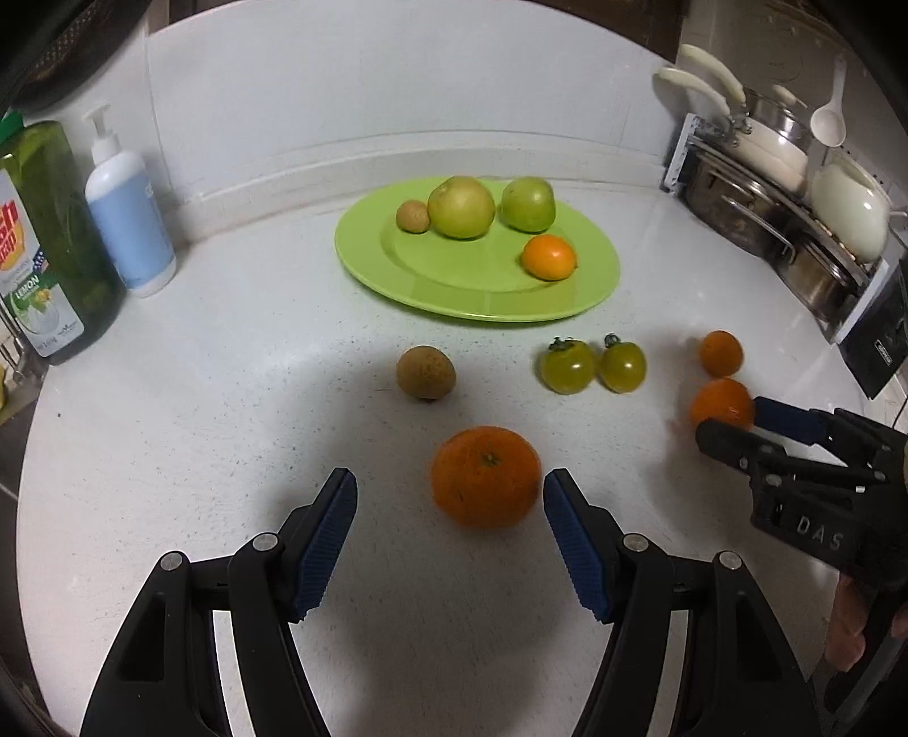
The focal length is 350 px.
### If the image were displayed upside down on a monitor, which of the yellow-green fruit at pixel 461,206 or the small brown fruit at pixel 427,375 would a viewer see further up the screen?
the small brown fruit

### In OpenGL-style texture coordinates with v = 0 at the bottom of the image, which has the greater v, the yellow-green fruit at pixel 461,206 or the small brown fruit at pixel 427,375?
the yellow-green fruit

